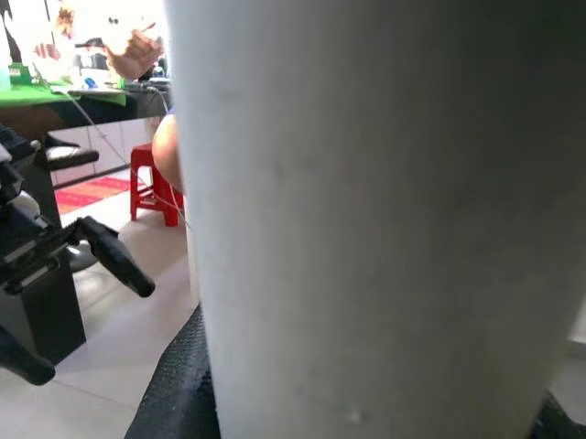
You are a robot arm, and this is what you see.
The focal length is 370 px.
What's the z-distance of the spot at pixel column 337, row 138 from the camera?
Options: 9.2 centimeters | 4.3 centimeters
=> 4.3 centimeters
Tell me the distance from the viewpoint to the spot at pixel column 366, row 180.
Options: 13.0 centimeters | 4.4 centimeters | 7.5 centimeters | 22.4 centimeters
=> 4.4 centimeters
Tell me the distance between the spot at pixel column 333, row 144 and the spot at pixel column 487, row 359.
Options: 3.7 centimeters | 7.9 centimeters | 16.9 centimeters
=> 3.7 centimeters
